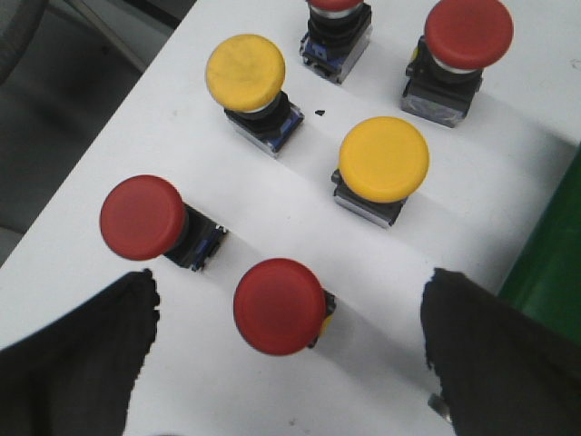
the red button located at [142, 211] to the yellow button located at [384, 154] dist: 12 centimeters
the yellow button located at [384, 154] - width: 4 centimeters
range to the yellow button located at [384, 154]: 21 centimeters
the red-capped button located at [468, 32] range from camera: 22 centimeters
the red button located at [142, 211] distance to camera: 21 centimeters
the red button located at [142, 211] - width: 4 centimeters
